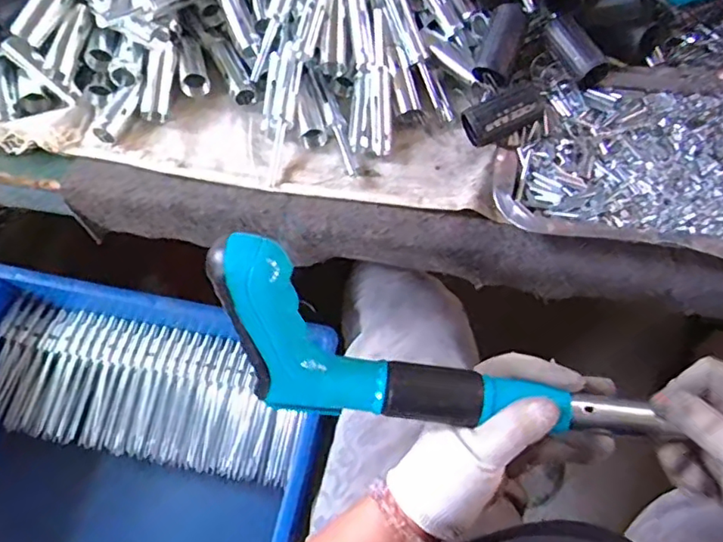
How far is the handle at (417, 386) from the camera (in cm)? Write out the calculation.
Opposite edges: (223, 239), (680, 437)
Real size ≈ 30.6 cm
Apparent size = √((680 − 223)² + (437 − 239)²) = 498 px
Focal length ≈ 570 px
Distance from the camera = focal length × real size / apparent size = 570 × 30.6 / 498 = 35.0 cm
